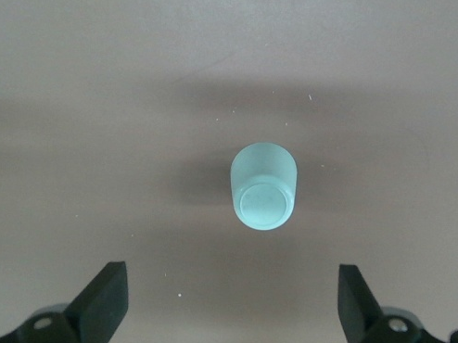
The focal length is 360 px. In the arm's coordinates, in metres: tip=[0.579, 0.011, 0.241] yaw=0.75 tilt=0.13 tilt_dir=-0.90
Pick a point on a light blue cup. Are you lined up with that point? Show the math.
Light blue cup: at (262, 169)
Spot straight below the gripper: (250, 143)
Gap right in the image ≈ 0.013 m
Gap up in the image ≈ -0.011 m
Image right, in the arm's axes = (cos(yaw), sin(yaw)) = (cos(0.75), sin(0.75)) = (0.732, 0.682)
Image up, in the arm's axes = (-sin(yaw), cos(yaw)) = (-0.682, 0.732)
Move = gap right × image right + gap up × image up = 0.013 × (0.732, 0.682) + (-0.011) × (-0.682, 0.732) = (0.017, 0.001) m
Target = tip + move = (0.579, 0.011) + (0.017, 0.001) = (0.596, 0.012) m
Distance to move = √(0.017² + 0.001²) = 0.017 m
Lined up (within 0.02 m)? 0.017 < 0.02, so yes
